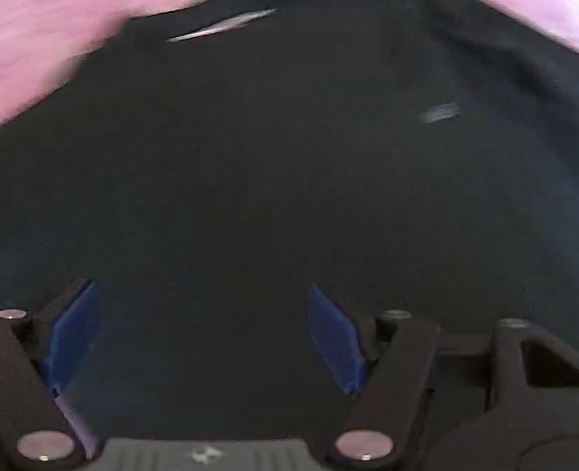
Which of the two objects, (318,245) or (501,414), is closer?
(501,414)

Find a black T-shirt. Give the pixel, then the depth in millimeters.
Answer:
[325, 168], 395 millimeters

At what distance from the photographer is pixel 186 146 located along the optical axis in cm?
38.8

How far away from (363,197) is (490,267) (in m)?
0.11

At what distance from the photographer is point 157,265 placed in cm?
33.7

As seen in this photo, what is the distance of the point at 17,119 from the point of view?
0.38m

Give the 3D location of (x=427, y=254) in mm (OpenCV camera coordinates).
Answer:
(95, 15, 368)

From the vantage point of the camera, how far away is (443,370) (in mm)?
98

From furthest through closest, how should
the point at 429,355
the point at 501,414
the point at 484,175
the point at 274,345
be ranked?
the point at 484,175 > the point at 274,345 > the point at 429,355 > the point at 501,414

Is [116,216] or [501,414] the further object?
[116,216]

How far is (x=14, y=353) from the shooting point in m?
0.08

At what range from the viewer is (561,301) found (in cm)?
36.5

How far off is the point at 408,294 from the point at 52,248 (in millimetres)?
232

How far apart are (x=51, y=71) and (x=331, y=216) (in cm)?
25.9

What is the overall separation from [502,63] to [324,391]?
0.36 metres

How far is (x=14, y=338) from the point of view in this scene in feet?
0.29

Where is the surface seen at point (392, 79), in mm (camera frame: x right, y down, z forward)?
(92, -132, 456)

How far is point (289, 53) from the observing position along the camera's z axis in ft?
1.49
